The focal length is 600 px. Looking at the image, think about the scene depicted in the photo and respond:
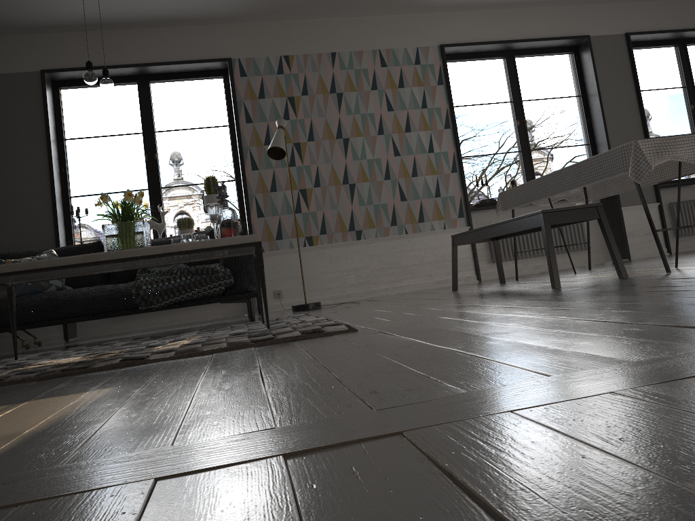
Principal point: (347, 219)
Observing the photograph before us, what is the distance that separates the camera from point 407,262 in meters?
6.25

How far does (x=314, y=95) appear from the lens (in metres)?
6.30

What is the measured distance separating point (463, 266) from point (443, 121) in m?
1.59

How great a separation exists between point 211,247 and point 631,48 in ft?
19.8

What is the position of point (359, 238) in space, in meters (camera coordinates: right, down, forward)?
(0.12, 0.20, 6.20)

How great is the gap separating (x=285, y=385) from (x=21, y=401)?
2.88 feet

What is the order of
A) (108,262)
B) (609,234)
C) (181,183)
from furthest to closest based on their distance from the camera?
(181,183)
(609,234)
(108,262)

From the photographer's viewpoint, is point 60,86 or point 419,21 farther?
point 419,21

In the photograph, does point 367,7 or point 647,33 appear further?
point 647,33

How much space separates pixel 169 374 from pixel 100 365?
60 centimetres

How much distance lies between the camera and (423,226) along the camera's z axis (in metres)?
6.34

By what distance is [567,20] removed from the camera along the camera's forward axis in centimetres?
695

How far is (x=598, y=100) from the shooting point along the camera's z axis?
270 inches

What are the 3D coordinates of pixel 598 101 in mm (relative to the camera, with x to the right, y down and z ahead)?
(2869, -1351, 6869)

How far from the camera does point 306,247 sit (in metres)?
6.06

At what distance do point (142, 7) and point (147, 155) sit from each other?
4.68ft

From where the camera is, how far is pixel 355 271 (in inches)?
242

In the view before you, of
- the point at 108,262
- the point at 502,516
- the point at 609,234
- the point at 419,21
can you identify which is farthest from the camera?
the point at 419,21

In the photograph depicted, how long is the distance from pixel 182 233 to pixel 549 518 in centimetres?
575

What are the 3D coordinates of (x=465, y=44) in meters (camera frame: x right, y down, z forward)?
(1.31, -1.94, 6.64)

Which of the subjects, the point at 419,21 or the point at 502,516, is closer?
the point at 502,516

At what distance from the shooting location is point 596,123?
6.95 meters

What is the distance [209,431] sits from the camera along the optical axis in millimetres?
961
